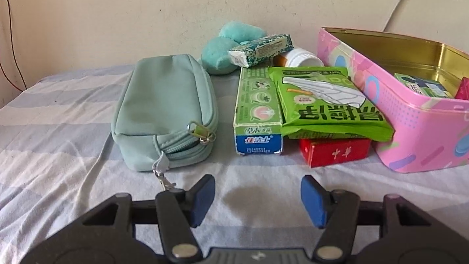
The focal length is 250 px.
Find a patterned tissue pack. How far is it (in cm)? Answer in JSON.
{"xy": [263, 47], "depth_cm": 30.2}
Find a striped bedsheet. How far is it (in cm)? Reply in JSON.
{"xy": [66, 121], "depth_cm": 26.0}
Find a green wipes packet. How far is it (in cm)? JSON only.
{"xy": [325, 102], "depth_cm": 18.7}
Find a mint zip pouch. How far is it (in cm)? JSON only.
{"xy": [164, 108], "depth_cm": 24.1}
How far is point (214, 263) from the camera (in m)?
0.06
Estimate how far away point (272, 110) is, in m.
0.21
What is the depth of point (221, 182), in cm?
18.3
